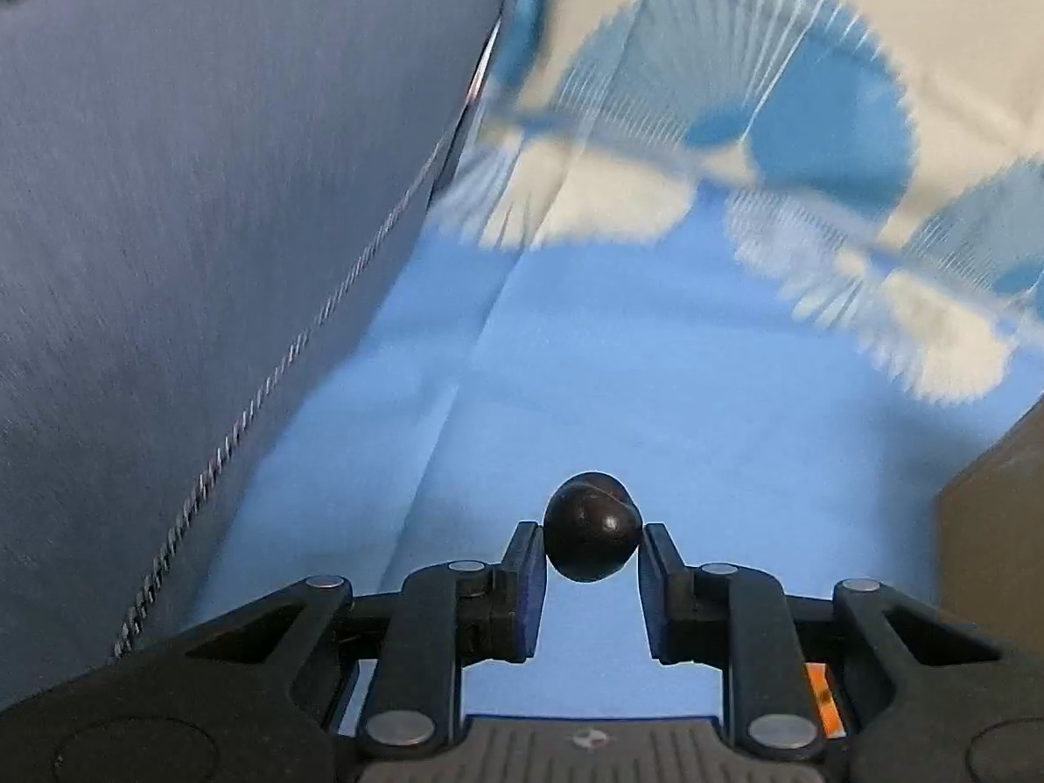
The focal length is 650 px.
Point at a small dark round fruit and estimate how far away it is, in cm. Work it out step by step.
Location: (592, 527)
Endpoints: (566, 481), (612, 574)
Size in the image = sqrt((612 - 566)**2 + (574 - 481)**2) = 104 px
Real size ~ 2.4 cm
Depth = focal length * real size / size in the image = 650 * 2.4 / 104 = 15.0 cm
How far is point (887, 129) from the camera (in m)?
0.425
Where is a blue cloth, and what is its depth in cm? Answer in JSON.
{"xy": [701, 461], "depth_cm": 31.4}
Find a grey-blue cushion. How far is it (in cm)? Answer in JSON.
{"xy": [175, 191], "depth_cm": 15.0}
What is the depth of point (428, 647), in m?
0.077
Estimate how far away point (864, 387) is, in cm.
38.6
